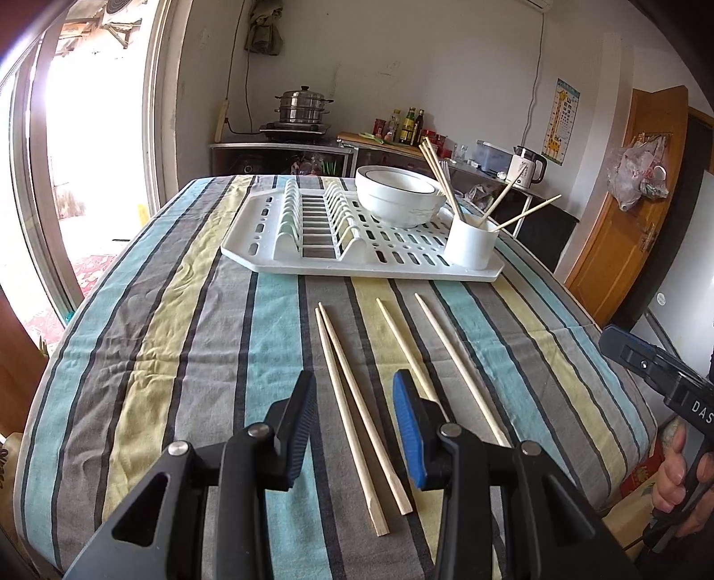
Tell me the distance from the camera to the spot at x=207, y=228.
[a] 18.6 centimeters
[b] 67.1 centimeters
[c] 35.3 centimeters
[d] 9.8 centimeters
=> [c]
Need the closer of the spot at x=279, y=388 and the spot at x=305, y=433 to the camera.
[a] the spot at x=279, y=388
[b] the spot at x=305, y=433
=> [b]
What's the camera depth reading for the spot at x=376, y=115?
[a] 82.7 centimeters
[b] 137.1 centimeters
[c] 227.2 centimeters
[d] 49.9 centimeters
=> [b]
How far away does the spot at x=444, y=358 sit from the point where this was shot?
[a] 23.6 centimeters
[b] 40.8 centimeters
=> [a]
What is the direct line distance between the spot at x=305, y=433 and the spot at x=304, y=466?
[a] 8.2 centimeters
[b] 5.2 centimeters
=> [a]
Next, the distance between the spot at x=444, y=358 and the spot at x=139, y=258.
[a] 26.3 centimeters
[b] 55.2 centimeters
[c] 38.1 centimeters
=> [c]
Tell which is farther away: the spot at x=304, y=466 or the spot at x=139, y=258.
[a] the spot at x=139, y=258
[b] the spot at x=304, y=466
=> [a]
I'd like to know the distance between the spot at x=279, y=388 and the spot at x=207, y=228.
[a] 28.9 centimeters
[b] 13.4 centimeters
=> [a]
